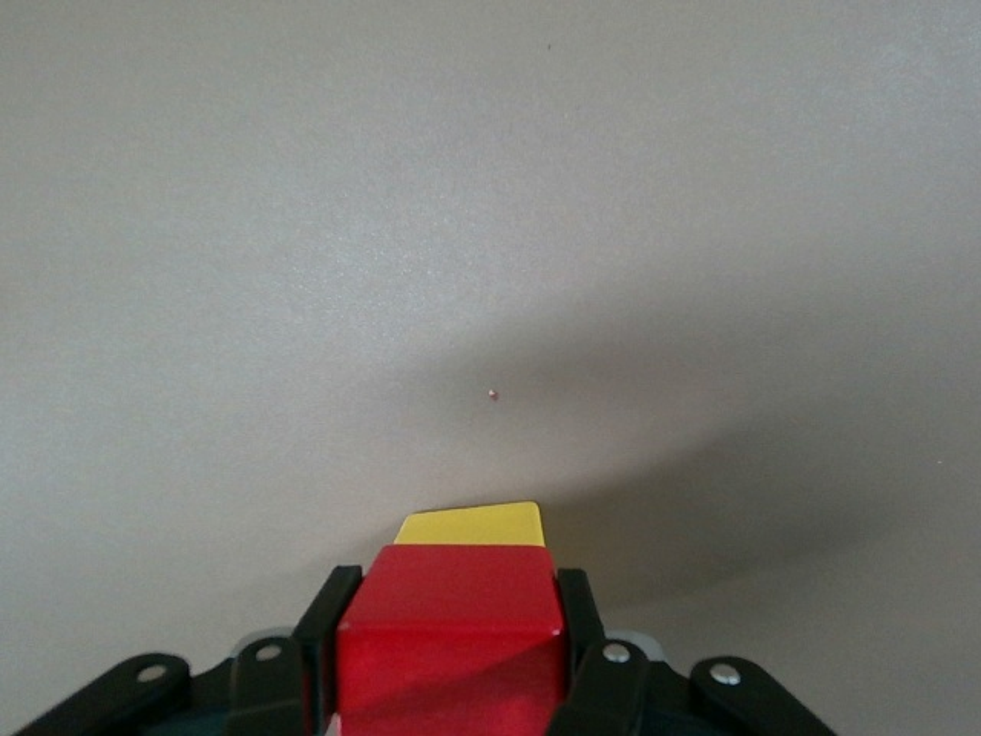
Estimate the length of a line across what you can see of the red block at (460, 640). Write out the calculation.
Actual size ≈ 4.6 cm
Edges: (337, 640), (564, 640)
Apparent size = 564 - 337 = 227 px
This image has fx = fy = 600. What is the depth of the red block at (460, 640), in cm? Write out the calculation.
Distance = focal length * actual size / apparent size = 600 * 4.6 / 227 = 12.2 cm
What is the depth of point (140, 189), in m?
0.210
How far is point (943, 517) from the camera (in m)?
0.217
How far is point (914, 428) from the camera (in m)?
0.214
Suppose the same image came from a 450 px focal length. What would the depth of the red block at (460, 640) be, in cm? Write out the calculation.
Distance = focal length * actual size / apparent size = 450 * 4.6 / 227 = 9.1 cm
